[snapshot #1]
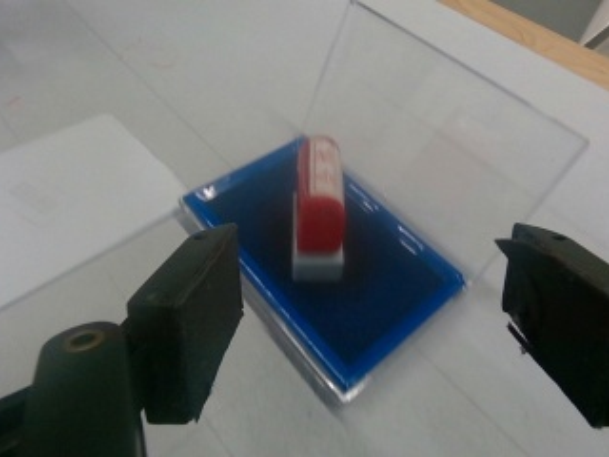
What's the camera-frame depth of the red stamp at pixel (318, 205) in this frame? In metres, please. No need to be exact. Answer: 0.16 m.
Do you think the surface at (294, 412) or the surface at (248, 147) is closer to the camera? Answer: The surface at (294, 412).
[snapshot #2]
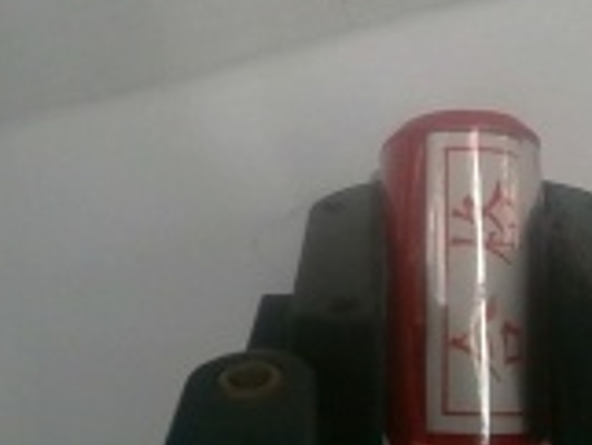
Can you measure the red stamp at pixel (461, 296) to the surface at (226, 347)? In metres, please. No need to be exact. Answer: 0.06 m.
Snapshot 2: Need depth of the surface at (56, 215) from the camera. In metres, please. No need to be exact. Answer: 0.14 m.
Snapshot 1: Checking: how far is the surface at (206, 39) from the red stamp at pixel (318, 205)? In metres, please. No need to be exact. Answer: 0.26 m.
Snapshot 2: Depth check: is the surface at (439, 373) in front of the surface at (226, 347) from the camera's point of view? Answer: Yes.
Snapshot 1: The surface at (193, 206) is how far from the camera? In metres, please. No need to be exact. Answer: 0.22 m.
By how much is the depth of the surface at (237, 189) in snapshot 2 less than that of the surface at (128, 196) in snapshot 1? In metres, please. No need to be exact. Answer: 0.11 m.
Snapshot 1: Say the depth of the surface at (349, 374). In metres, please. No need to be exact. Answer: 0.17 m.
